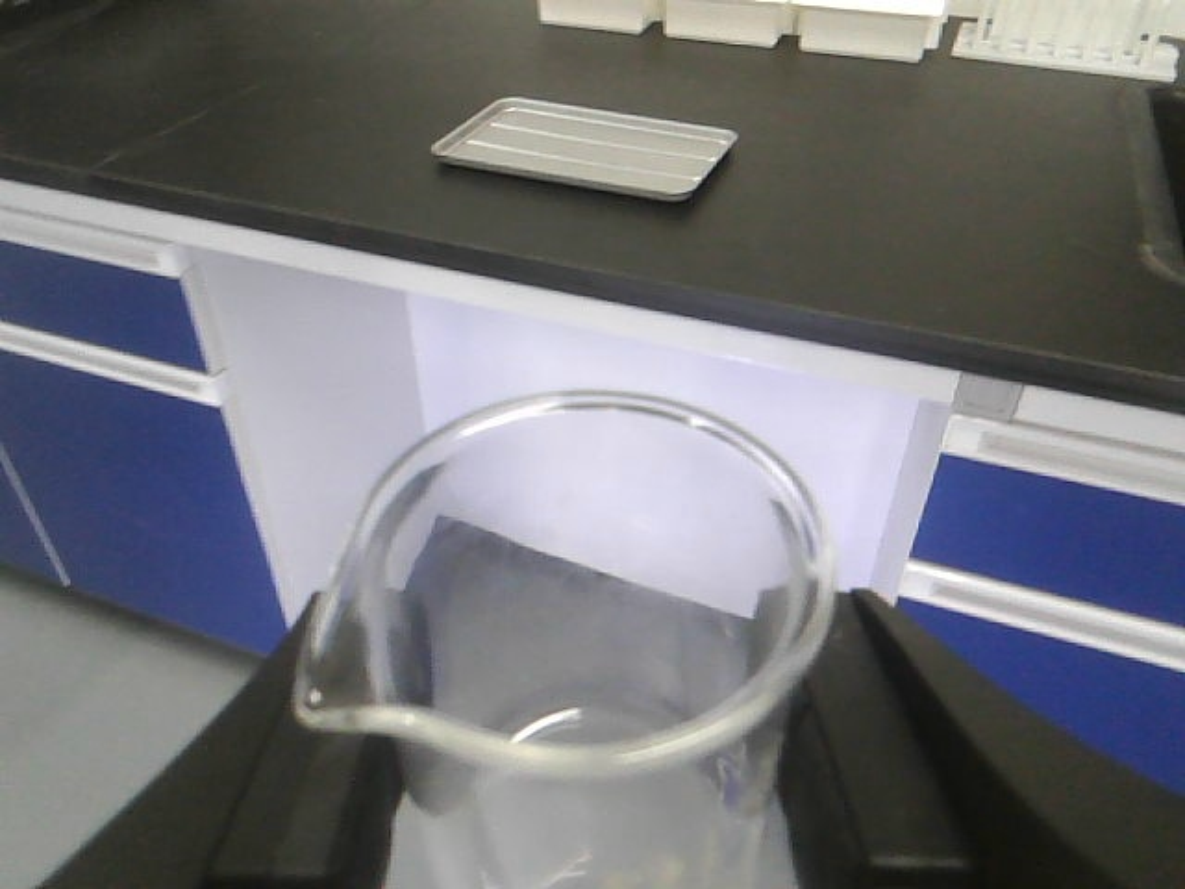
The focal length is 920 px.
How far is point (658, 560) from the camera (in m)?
0.13
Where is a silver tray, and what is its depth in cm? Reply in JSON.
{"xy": [521, 137], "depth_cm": 82.1}
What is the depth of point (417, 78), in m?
0.96
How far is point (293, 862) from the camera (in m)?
0.07
